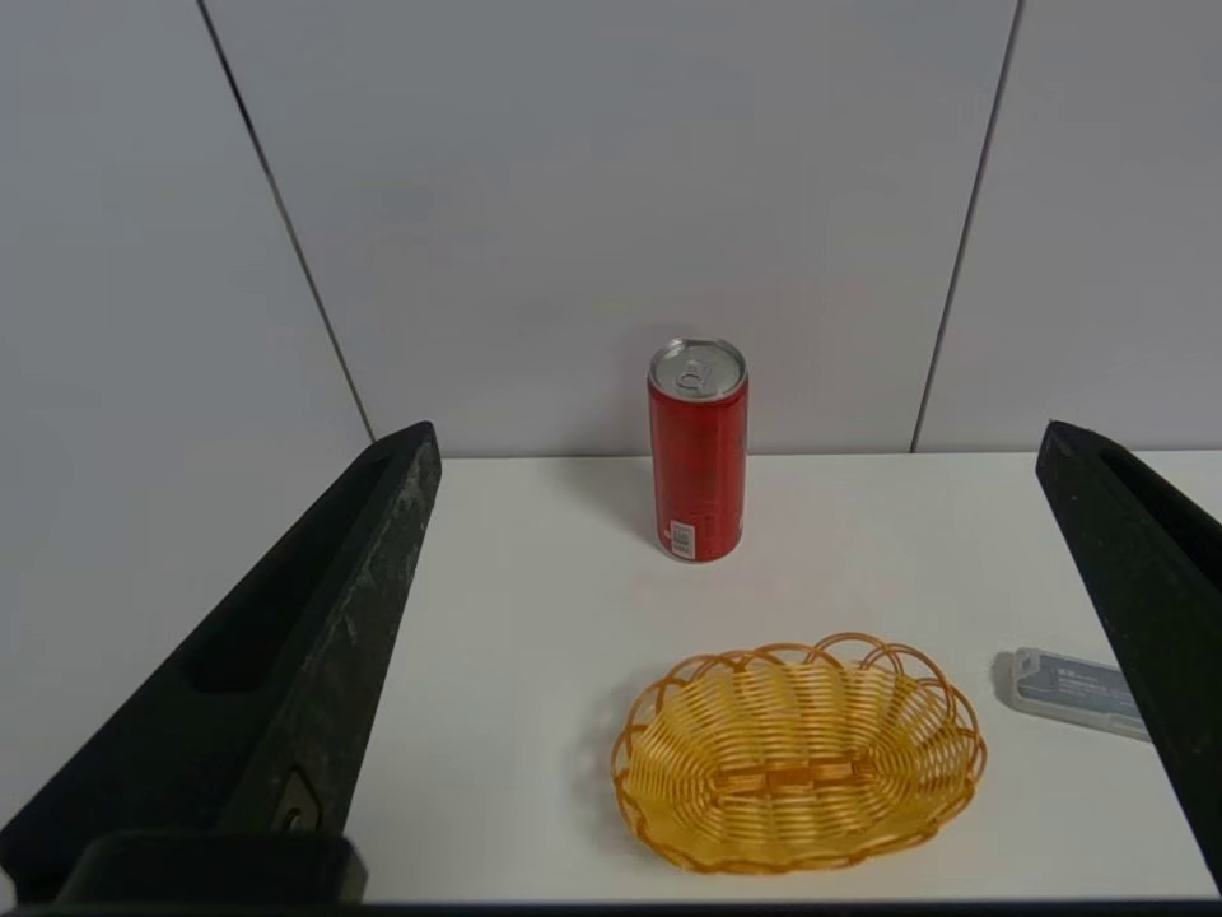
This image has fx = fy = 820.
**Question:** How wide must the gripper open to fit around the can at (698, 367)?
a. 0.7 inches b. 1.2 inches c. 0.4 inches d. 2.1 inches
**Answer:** d

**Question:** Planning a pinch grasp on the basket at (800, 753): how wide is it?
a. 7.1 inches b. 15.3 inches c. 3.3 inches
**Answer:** a

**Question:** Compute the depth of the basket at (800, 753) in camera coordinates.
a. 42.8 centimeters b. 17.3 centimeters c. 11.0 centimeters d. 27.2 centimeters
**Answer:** a

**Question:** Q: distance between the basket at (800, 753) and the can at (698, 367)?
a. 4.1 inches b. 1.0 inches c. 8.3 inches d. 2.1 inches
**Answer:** c

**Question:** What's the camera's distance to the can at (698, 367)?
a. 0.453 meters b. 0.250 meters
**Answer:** a

